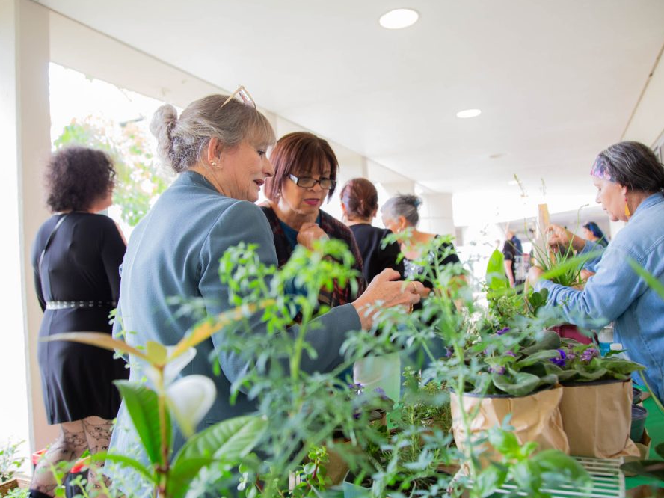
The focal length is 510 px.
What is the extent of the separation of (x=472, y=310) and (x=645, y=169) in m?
1.53

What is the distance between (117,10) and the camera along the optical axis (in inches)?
117

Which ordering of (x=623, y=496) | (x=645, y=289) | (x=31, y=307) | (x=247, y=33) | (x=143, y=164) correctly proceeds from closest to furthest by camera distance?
1. (x=623, y=496)
2. (x=645, y=289)
3. (x=31, y=307)
4. (x=247, y=33)
5. (x=143, y=164)

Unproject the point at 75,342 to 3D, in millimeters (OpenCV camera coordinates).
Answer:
(-1079, 394, 2127)

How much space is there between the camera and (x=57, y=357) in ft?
6.87

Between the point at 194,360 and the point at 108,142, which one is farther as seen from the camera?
the point at 108,142

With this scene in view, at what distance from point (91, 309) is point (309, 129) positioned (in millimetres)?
4188

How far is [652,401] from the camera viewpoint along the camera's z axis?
1.49 metres

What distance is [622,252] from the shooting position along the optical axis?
1585mm

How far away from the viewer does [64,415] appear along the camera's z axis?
2.09 meters

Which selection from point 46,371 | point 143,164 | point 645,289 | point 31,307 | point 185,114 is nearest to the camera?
point 185,114

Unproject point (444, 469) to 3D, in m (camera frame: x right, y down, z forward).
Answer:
(0.18, 0.36, 0.83)

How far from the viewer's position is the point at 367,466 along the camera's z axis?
43 centimetres

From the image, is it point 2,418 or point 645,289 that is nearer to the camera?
point 645,289

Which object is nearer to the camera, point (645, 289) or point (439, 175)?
point (645, 289)

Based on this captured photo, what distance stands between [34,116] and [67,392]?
158 centimetres

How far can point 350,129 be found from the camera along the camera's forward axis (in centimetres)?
604

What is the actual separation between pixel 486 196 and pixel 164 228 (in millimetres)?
12345

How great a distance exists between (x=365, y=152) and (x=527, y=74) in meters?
3.18

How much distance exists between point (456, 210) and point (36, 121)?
43.8ft

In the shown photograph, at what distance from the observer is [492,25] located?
3438 millimetres

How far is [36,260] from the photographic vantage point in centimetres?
226

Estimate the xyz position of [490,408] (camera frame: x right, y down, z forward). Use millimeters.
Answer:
(226, 227, 727)
